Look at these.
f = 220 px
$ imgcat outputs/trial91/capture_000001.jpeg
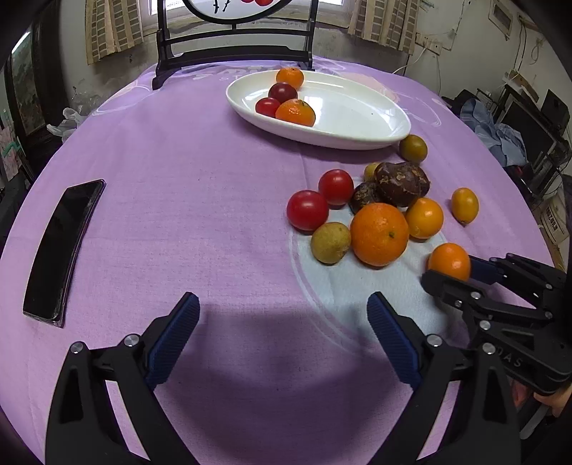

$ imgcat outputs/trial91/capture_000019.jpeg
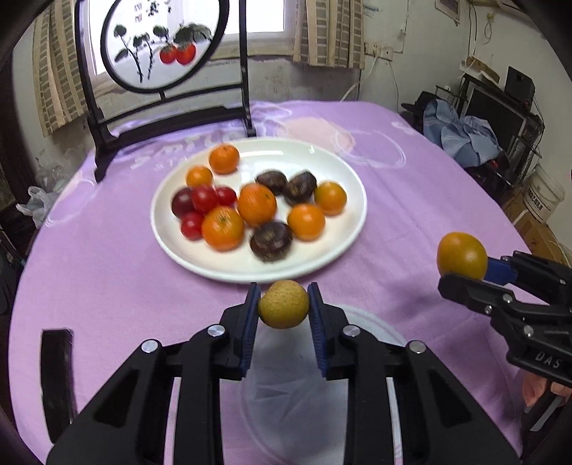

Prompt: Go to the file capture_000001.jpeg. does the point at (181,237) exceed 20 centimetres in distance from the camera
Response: No.

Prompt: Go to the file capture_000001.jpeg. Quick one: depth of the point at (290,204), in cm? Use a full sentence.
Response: The z-distance from the camera to the point at (290,204) is 15.2 centimetres.

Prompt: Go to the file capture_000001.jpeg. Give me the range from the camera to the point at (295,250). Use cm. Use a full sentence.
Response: Seen from the camera, the point at (295,250) lies at a depth of 15.5 centimetres.

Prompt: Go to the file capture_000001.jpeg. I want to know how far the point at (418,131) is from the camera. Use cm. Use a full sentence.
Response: The depth of the point at (418,131) is 29.2 centimetres.

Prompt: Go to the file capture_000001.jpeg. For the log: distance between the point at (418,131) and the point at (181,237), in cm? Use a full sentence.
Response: As the crow flies, the point at (418,131) to the point at (181,237) is 38.0 centimetres.

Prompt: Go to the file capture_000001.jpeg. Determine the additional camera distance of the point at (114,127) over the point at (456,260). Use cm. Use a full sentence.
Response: Seen from the camera, the point at (114,127) lies further off than the point at (456,260) by about 11.4 centimetres.

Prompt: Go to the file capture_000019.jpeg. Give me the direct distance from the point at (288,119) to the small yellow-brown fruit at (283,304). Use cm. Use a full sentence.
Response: As the crow flies, the point at (288,119) to the small yellow-brown fruit at (283,304) is 45.2 centimetres.

